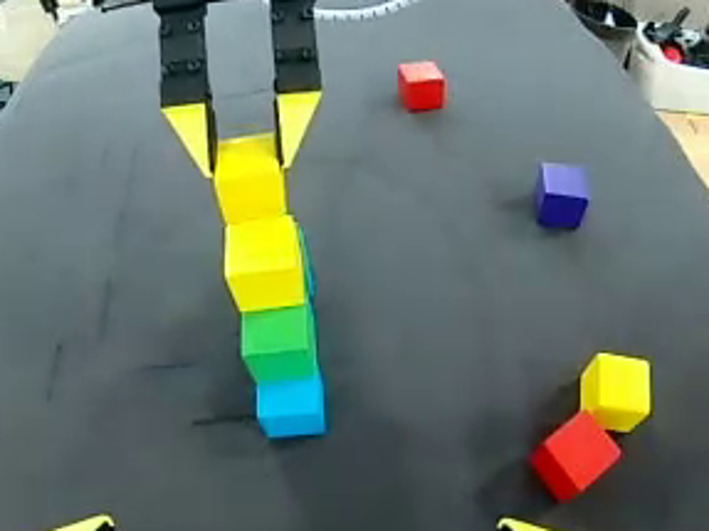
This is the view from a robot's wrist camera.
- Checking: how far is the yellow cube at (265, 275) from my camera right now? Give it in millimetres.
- The depth is 218mm.
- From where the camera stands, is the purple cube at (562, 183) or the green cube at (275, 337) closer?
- The green cube, I think.
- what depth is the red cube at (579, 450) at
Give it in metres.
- I'd say 0.214m.
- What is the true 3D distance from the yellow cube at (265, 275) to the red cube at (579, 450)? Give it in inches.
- 6.5in or so.
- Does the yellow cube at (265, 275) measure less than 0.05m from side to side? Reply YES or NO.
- YES
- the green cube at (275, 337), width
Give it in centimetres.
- Around 3.2cm across.
